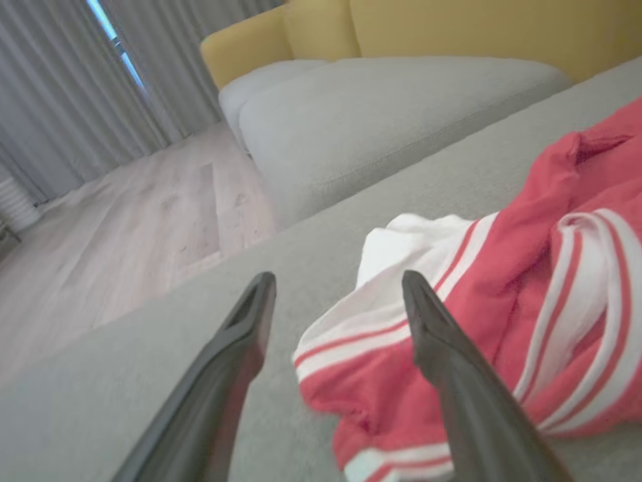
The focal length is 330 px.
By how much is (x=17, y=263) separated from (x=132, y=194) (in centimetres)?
75.1

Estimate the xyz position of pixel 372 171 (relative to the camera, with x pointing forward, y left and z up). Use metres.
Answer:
(0.507, -0.081, 0.108)

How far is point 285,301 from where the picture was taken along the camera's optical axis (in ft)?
0.787

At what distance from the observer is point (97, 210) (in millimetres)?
2212

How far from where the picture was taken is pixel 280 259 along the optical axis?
0.967 feet

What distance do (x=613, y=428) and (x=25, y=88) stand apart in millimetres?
3928

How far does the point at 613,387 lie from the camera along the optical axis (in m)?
0.104

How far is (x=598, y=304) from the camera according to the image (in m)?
0.121

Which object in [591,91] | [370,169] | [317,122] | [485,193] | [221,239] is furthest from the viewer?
[221,239]

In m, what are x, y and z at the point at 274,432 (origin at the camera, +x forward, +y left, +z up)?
(0.162, 0.024, -0.097)

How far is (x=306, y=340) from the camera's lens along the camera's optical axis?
0.541 ft

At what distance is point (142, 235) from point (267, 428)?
159.5cm

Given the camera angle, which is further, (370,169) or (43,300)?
(43,300)

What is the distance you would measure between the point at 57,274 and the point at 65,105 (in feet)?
7.048

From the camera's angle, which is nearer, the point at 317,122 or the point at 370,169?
the point at 370,169

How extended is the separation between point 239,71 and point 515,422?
2.711 m

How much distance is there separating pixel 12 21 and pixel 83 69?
1.829ft

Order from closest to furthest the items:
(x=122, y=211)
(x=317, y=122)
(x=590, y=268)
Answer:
(x=590, y=268) → (x=317, y=122) → (x=122, y=211)

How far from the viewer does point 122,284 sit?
122.9cm

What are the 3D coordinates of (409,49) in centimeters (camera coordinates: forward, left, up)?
(106.6, -29.0, 62.3)

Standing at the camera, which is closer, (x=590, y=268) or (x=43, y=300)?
(x=590, y=268)

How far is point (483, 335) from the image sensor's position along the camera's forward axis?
0.478 ft

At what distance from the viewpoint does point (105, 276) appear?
1.336 m
